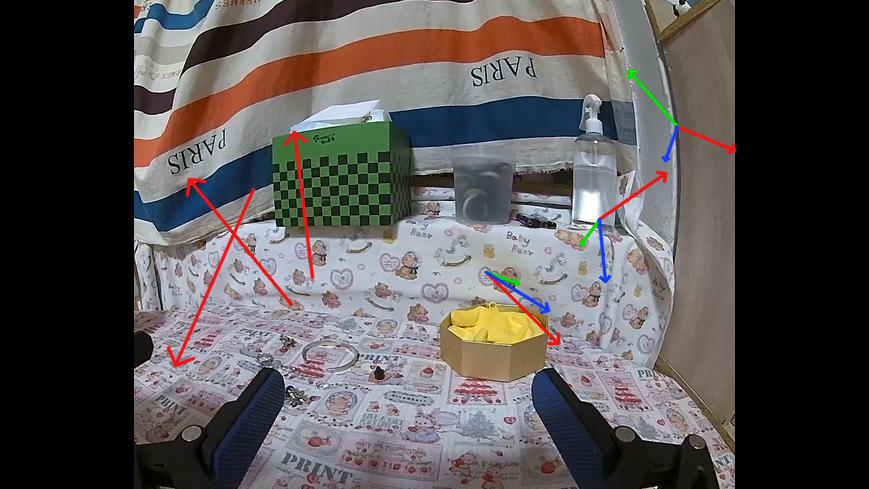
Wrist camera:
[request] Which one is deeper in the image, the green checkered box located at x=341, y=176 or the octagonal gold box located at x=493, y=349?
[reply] The green checkered box
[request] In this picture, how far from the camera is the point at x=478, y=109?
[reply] Approximately 17.6 in
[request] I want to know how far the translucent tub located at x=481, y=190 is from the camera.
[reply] Approximately 15.4 in
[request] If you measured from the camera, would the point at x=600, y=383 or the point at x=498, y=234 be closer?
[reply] The point at x=600, y=383
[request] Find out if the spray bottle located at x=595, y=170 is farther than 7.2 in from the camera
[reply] Yep
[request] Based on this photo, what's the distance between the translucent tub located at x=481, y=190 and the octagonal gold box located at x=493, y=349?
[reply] Approximately 8.3 in
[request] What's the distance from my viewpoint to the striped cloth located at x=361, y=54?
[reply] Approximately 16.4 in
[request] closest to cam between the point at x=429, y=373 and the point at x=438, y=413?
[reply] The point at x=438, y=413
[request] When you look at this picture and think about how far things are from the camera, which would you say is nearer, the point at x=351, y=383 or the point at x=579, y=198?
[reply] The point at x=351, y=383
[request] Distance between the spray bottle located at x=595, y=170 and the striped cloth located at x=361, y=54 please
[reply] Approximately 16.2 in
